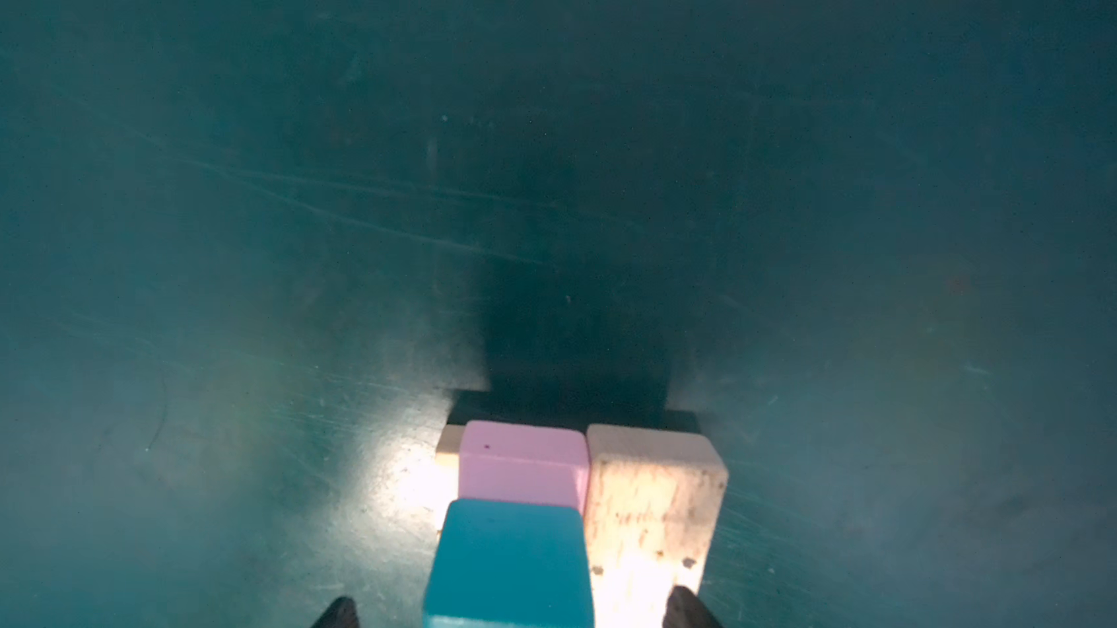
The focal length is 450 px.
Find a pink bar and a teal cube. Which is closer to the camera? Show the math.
Pink bar: at (523, 463), depth ≈ 9.7 cm
Teal cube: at (509, 617), depth ≈ 7.4 cm
Comparison: 7.4 < 9.7
Closer: teal cube
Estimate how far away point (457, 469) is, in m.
0.103
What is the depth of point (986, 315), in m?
0.107
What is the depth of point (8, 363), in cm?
13.3
